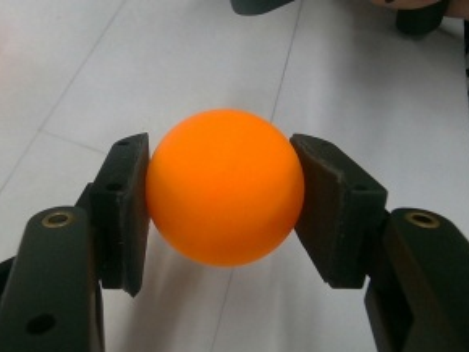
For a two-finger grasp, how wide is the orange ball located at (223, 189) in mm? -> 36 millimeters.
